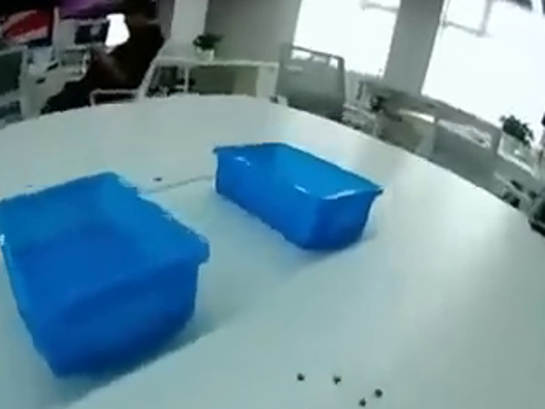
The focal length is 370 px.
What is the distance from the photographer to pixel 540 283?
1.391 feet

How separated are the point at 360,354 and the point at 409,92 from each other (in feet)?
15.684

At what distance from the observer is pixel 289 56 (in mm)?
2192

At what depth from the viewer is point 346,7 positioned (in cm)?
446.0

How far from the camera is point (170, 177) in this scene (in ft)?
1.535

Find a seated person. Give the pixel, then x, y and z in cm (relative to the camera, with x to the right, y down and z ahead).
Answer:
[135,40], at (-81.3, -108.6, 202.6)

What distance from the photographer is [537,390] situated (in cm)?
22.9

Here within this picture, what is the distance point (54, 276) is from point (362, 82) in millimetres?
4986

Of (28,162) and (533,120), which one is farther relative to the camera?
(533,120)

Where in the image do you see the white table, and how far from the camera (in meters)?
(487, 307), 0.331 meters

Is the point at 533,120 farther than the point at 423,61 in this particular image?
No

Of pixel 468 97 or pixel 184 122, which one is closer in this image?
pixel 184 122

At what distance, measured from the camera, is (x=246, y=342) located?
0.232 m

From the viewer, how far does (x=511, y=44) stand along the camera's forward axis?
11.309 feet

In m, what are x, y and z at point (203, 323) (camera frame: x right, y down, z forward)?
(-0.049, 0.082, 0.241)

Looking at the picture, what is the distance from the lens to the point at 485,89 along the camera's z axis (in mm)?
3808

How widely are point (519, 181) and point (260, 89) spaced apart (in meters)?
3.344

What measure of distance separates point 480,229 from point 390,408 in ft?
1.454

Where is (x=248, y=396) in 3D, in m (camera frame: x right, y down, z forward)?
(-0.014, 0.112, 0.192)
